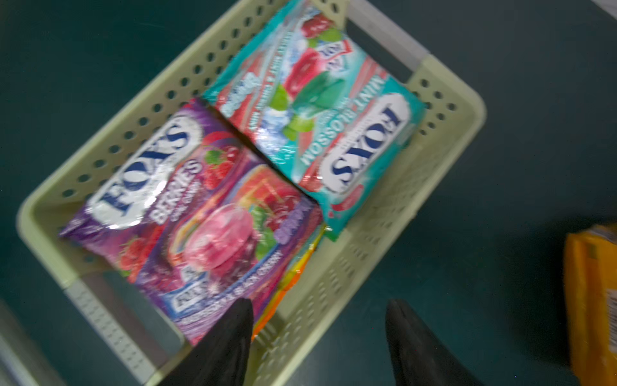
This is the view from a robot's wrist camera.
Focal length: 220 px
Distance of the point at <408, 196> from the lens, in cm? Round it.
18 cm.
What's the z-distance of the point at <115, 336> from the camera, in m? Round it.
0.14 m.
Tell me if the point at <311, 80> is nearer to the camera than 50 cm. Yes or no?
Yes.
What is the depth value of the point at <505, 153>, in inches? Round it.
10 in.
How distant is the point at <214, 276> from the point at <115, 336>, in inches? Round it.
3 in.
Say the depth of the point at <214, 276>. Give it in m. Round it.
0.16 m.
